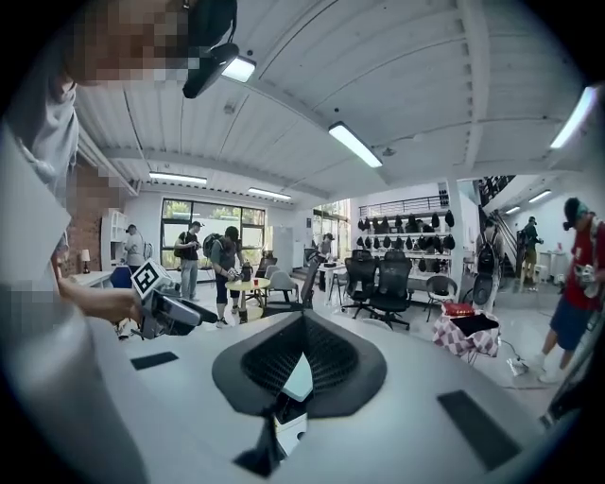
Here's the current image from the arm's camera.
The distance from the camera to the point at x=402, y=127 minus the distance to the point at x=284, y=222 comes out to -4.24 m.
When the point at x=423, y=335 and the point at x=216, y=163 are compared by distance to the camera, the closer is the point at x=423, y=335.
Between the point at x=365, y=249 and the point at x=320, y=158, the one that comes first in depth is the point at x=320, y=158.
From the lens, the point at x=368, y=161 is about 1.96 m away.
